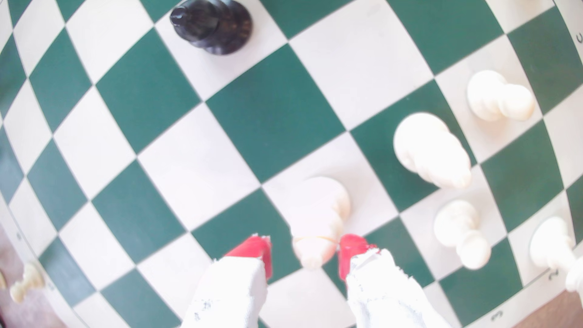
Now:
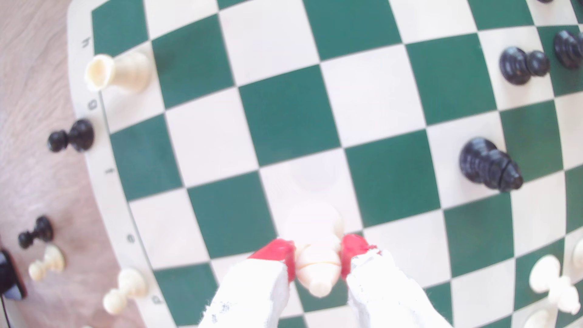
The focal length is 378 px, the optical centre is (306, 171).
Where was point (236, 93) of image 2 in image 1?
[31, 84]
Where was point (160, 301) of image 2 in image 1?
[53, 288]
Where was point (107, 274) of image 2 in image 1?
[23, 276]
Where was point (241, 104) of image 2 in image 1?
[34, 90]
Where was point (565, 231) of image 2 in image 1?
[433, 74]
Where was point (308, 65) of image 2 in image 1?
[62, 34]
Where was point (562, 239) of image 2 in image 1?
[434, 86]
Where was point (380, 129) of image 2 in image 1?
[118, 53]
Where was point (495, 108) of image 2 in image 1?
out of view
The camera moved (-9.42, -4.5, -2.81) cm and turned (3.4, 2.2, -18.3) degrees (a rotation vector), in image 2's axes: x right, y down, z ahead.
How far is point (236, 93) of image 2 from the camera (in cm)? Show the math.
Match in image 1: (31, 84)
Lens distortion: too large to triangulate
Estimated depth ≈ 15.8 cm
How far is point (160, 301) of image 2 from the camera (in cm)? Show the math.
Match in image 1: (53, 288)
Lens distortion: too large to triangulate
Estimated depth ≈ 18.2 cm
